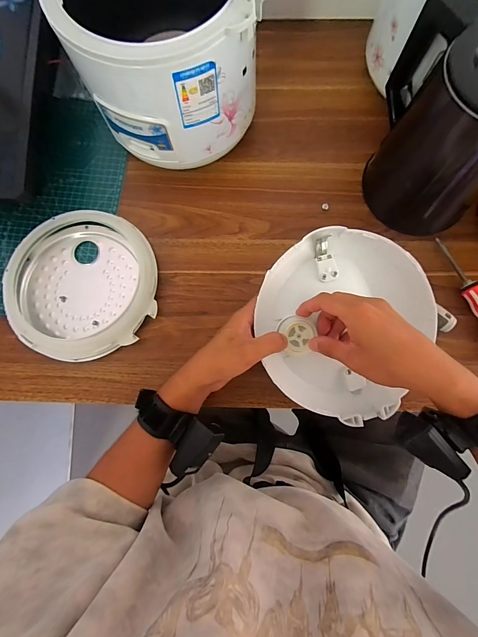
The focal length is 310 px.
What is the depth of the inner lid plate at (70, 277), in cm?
40.8
